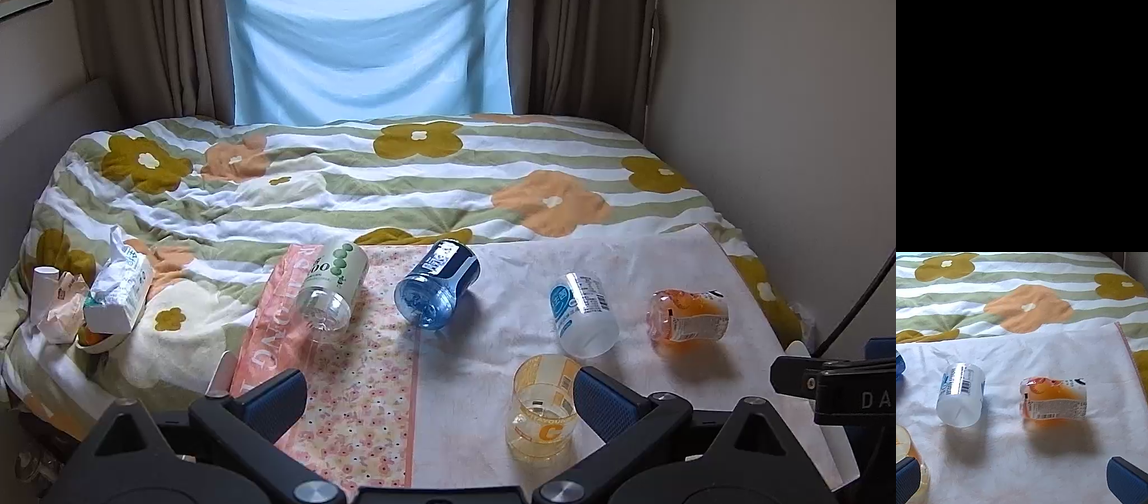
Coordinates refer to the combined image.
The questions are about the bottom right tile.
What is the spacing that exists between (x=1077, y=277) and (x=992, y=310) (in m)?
0.40

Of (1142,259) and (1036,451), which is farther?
(1142,259)

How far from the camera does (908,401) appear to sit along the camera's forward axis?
16.93 inches

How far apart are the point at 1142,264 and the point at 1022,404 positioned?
3.897 feet

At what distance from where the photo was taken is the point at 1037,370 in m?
0.48

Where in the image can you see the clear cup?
[962,395]

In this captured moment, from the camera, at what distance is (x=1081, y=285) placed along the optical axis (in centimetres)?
105.5

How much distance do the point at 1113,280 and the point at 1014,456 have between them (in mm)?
943

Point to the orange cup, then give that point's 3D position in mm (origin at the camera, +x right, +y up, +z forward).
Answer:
[1054,399], at (41, -27, 370)

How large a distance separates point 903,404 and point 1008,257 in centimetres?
95.8

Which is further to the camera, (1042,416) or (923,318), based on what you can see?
(923,318)

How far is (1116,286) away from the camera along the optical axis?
1.03m

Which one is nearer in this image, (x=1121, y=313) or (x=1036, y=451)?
(x=1036, y=451)

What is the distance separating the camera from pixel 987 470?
352 millimetres

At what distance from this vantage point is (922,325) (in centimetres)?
89.1

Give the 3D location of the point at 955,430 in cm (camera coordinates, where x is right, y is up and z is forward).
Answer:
(-9.2, -7.3, 39.3)

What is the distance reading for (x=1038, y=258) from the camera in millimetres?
1188

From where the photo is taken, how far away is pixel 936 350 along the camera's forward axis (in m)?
0.51

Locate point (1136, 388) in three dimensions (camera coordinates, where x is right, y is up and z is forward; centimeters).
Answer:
(18.2, -1.5, 43.9)
